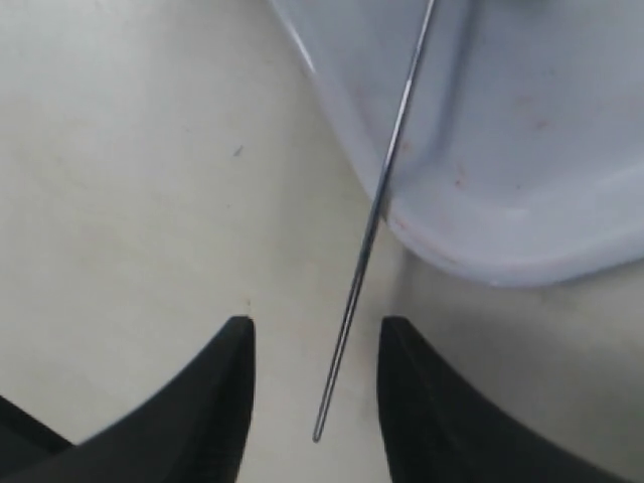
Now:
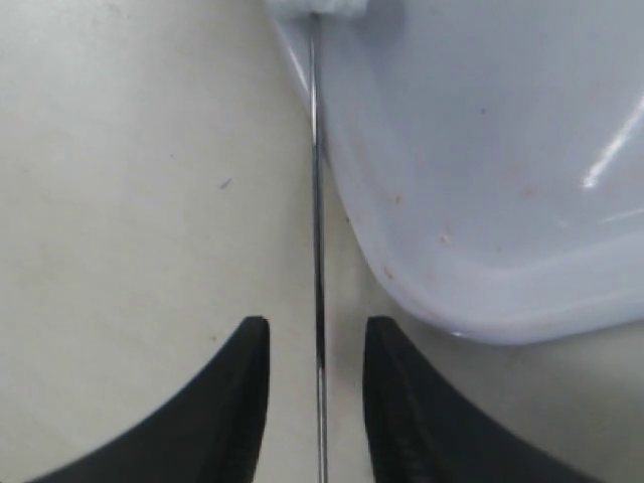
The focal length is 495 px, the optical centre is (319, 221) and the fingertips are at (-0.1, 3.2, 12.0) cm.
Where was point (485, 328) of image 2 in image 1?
[505, 271]
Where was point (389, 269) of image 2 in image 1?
[401, 219]
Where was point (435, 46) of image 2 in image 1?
out of view
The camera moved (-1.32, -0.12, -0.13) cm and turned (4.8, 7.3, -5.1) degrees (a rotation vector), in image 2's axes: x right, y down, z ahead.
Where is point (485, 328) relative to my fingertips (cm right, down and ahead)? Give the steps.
Same point in image 1: (505, 271)
Lens distortion: small
Without the rotation = (505, 271) rotated by (-4.8, -7.3, 5.1) degrees = (431, 324)
Shift in x = 431 - 485 = -54 px
Pixels from centre = 431 - 319 = 112 px
Depth = (focal length × move right - pixels from centre × move ahead) / shift = (495 × (-1.32) - 112 × (-0.13)) / (-54) = (-653.4 - (-14.56)) / (-54) = -638.84 / (-54) = 11.8 cm
Right of the camera = (x - centre x) × depth / focal length = (485 - 319) × 11.8 / 495 = 4.0 cm
Down from the camera = (y - centre y) × depth / focal length = (328 - 221) × 11.8 / 495 = 2.6 cm
Offset = (right, down, depth) - fingertips = (4.0, 2.6, 11.8) - (-0.1, 3.2, 12.0) = (4.1, -0.6, -0.2) cm
Is that point where the fingertips would close? maybe
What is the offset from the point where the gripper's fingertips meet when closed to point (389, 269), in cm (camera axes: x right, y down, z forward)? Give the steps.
Same point in image 1: (401, 219)
Lens distortion: small
Without the rotation = (401, 219) rotated by (-4.8, -7.3, 5.1) degrees = (335, 265)
Shift in x = 335 - 389 = -54 px
Pixels from centre = 335 - 319 = 16 px
Depth = (focal length × move right - pixels from centre × move ahead) / shift = (495 × (-1.32) - 16 × (-0.13)) / (-54) = (-653.4 - (-2.08)) / (-54) = -651.32 / (-54) = 12.1 cm
Right of the camera = (x - centre x) × depth / focal length = (389 - 319) × 12.1 / 495 = 1.7 cm
Down from the camera = (y - centre y) × depth / focal length = (269 - 221) × 12.1 / 495 = 1.2 cm
Offset = (right, down, depth) - fingertips = (1.7, 1.2, 12.1) - (-0.1, 3.2, 12.0) = (1.8, -2.0, 0.1) cm
Is that point where the fingertips would close? no
